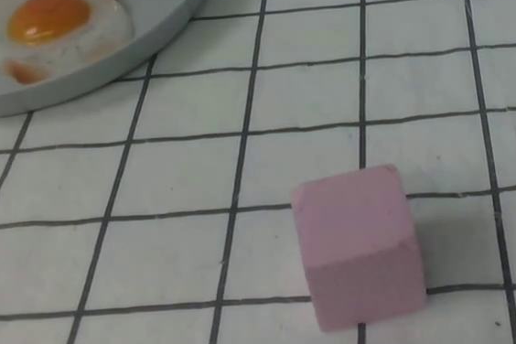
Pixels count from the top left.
The pink block near (358,242) measures 3.4 cm across.
From the viewpoint of this photo, the pink block near (358,242) is 24.3 cm away.
